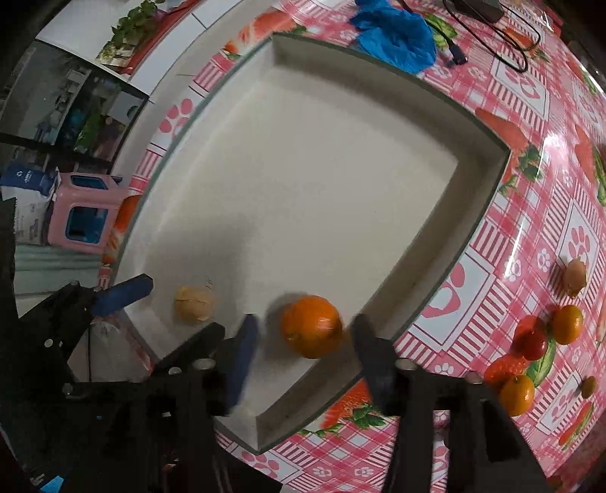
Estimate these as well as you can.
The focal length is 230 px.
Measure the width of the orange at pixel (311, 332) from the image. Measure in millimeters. 35 mm
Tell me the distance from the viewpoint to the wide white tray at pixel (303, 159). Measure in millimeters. 156 mm
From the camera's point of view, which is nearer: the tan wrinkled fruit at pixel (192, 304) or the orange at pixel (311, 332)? the orange
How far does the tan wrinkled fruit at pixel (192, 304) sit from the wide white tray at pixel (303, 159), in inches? 5.2 in
